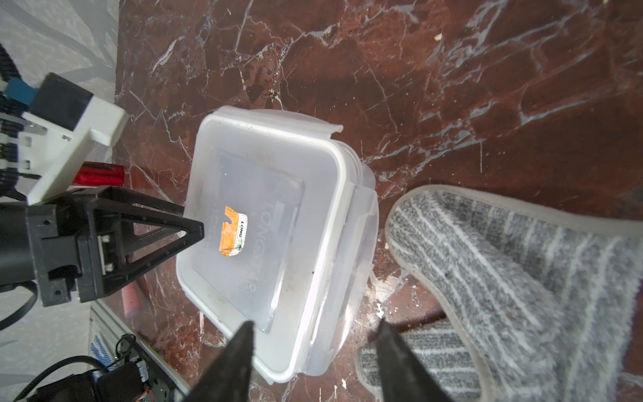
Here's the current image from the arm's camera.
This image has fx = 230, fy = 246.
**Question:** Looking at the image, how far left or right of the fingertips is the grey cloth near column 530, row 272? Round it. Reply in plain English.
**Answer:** The lateral shift required before the jaws line up with the grey cloth near column 530, row 272 is 14 centimeters to the right.

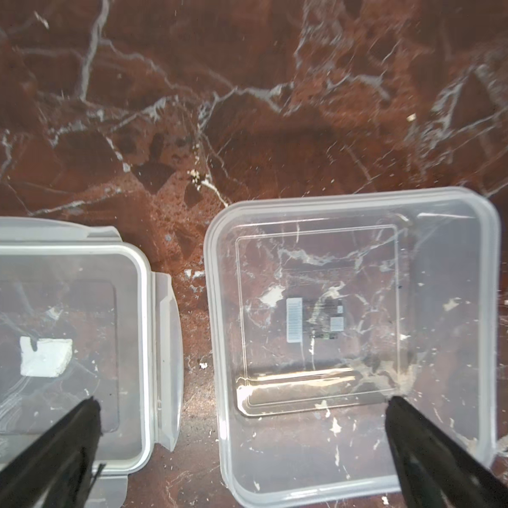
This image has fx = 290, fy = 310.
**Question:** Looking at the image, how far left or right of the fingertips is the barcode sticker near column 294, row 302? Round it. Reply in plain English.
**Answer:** The lateral shift required before the jaws line up with the barcode sticker near column 294, row 302 is 4 centimeters to the right.

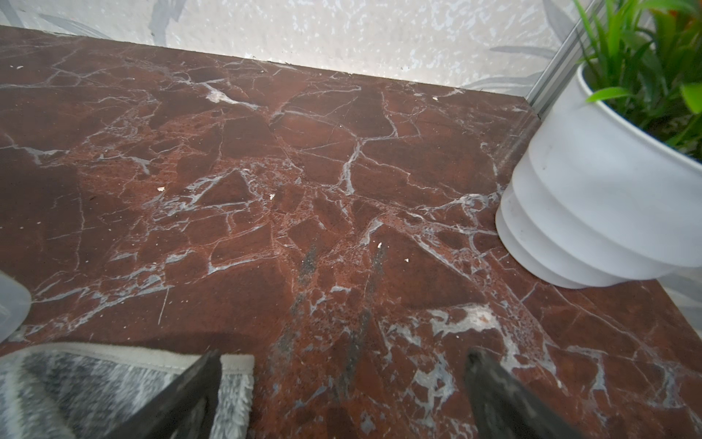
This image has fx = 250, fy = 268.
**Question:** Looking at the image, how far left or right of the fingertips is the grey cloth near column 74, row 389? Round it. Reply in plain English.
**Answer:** The lateral shift required before the jaws line up with the grey cloth near column 74, row 389 is 14 centimeters to the left.

